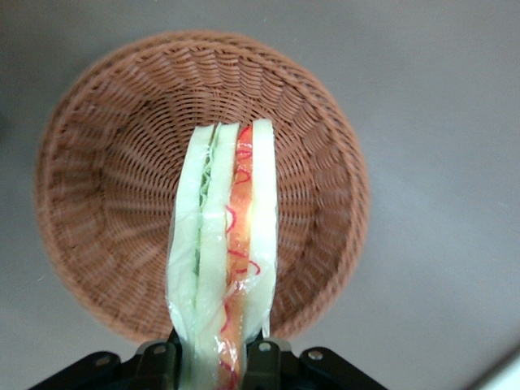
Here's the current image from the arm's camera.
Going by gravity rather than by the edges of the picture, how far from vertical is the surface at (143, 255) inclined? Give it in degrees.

86

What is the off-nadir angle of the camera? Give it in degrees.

11

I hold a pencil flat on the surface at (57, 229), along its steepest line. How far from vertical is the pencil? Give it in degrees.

34

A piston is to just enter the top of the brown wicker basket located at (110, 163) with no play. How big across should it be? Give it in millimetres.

266

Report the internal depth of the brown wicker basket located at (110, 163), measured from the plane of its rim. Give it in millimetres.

45

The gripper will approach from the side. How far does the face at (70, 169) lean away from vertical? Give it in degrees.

27

